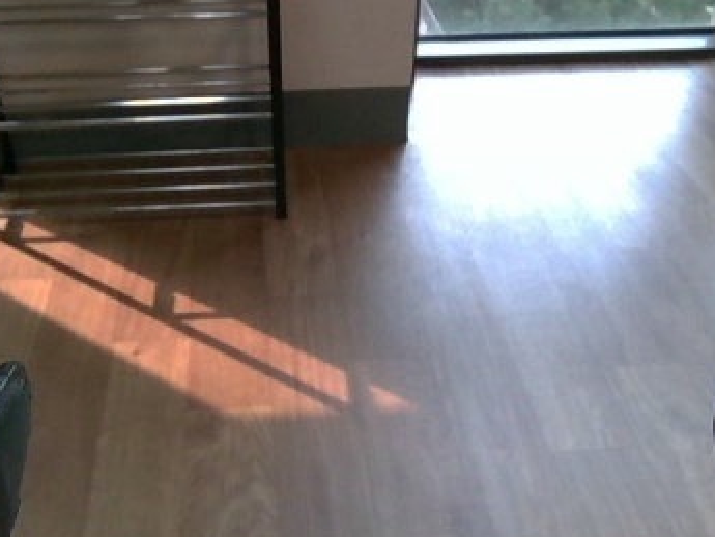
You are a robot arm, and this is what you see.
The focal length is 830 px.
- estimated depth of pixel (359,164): 147.0 centimetres
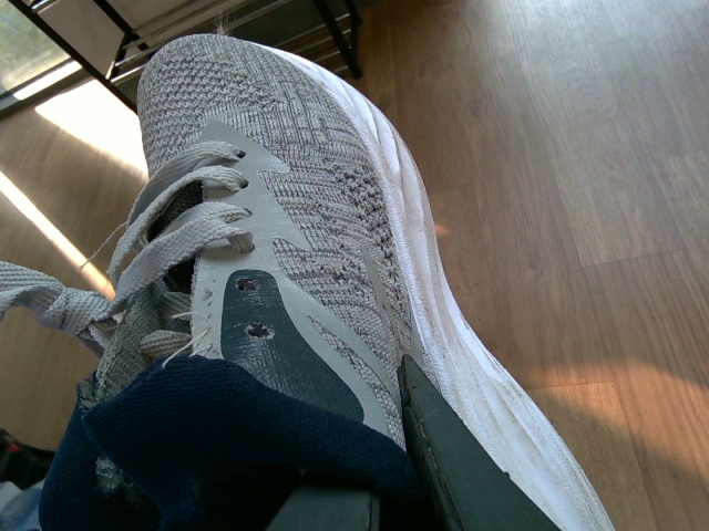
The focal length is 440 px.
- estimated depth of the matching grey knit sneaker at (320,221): 10.9 centimetres
